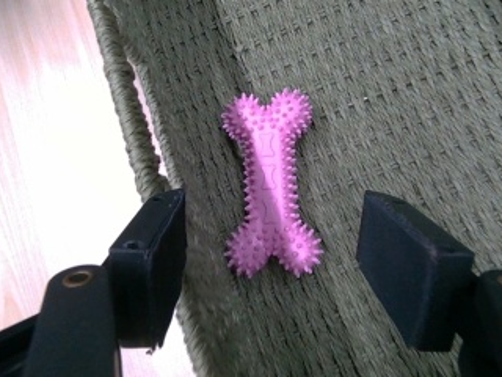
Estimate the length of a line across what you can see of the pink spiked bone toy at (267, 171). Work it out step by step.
Real size ~ 9.3 cm
Edges: (263, 106), (274, 254)
Apparent size = sqrt((274 - 263)**2 + (254 - 106)**2) = 148 px
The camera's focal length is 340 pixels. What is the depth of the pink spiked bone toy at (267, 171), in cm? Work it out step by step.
Distance from the camera = focal length * real size / apparent size = 340 * 9.3 / 148 = 21.4 cm
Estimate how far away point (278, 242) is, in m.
0.201
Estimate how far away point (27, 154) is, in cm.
27.8
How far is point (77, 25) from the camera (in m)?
0.294
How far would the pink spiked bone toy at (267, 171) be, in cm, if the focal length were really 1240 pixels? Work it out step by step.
Distance from the camera = focal length * real size / apparent size = 1240 * 9.3 / 148 = 77.9 cm
